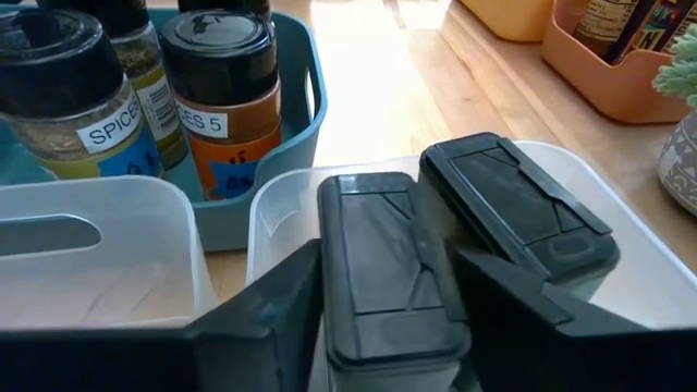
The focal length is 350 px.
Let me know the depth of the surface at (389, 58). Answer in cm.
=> 36.2
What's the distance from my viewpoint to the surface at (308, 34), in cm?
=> 20.4
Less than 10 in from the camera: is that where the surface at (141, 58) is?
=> yes
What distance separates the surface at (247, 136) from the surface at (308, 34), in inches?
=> 3.4
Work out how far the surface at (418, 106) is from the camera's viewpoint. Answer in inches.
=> 11.8
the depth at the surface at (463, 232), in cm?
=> 10.5
